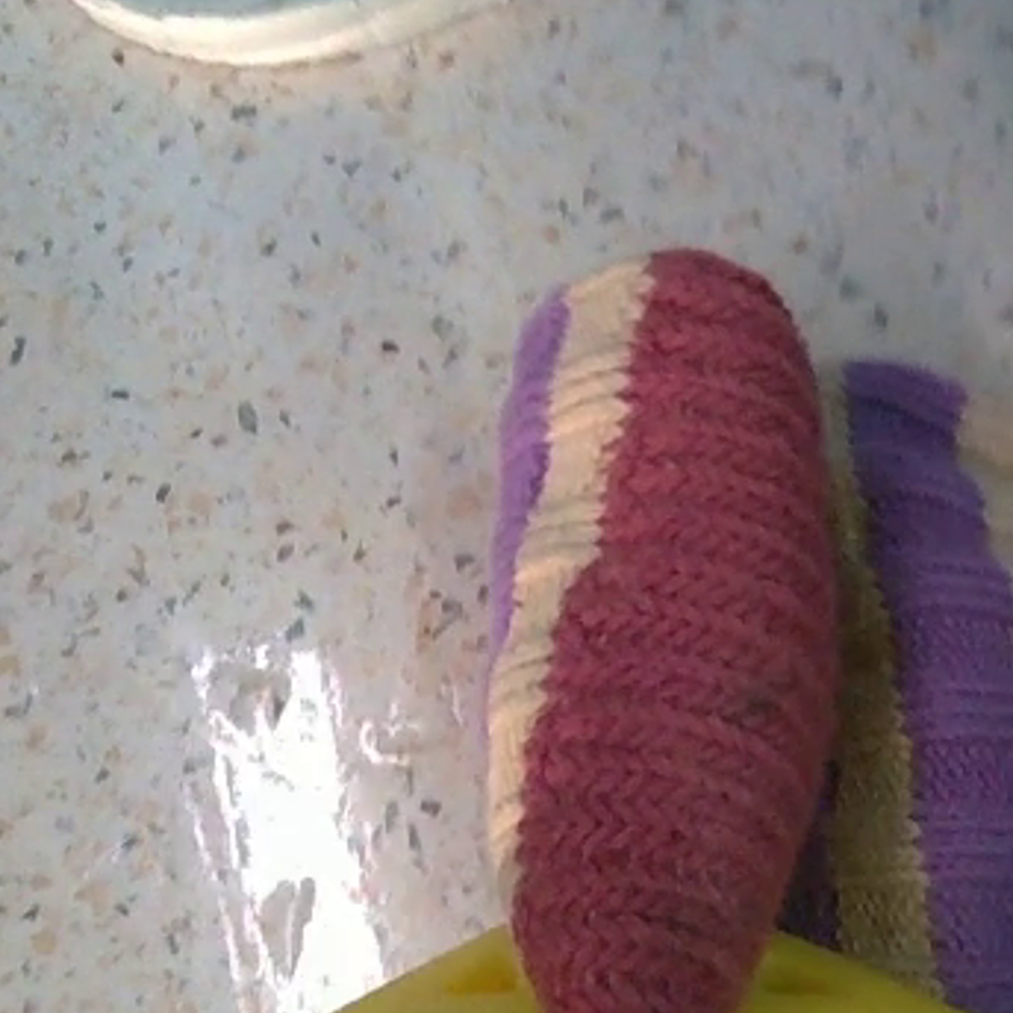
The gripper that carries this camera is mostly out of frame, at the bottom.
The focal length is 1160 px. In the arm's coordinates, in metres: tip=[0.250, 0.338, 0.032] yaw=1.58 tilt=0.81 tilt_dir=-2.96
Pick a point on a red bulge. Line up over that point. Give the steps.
Red bulge: pixel (669, 669)
Spot straight below the gripper: (691, 984)
Offset right in the image: about 0.005 m
Offset up in the image: about 0.021 m
Image right, in the arm's axes = (cos(yaw), sin(yaw)) = (cos(1.58), sin(1.58)) = (-0.009, 1.000)
Image up, in the arm's axes = (-sin(yaw), cos(yaw)) = (-1.000, -0.009)
Move = offset right * image right + offset up * image up = 0.005 * (-0.009, 1.000) + 0.021 * (-1.000, -0.009) = (-0.021, 0.005) m
Target = tip + move = (0.250, 0.338) + (-0.021, 0.005) = (0.229, 0.343) m
Distance to move = sqrt((-0.021)^2 + 0.005^2) = 0.022 m
Already lined up (within 0.02 m)? 0.022 >= 0.02, so no
